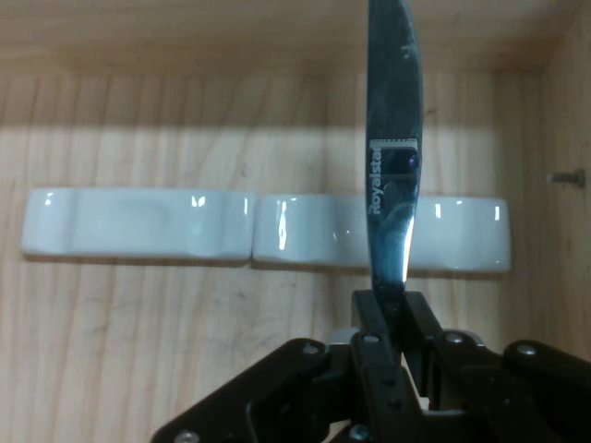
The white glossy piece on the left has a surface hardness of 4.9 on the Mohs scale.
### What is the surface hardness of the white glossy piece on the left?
4.9 on the Mohs scale

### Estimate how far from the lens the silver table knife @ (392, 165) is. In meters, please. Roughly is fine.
0.17 m

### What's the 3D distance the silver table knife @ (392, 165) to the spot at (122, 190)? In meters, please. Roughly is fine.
0.15 m

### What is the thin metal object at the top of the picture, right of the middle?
A knife

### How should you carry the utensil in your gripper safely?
Keep the blade away from people

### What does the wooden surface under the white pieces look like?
It is pale wood with streaks of grain running across it.

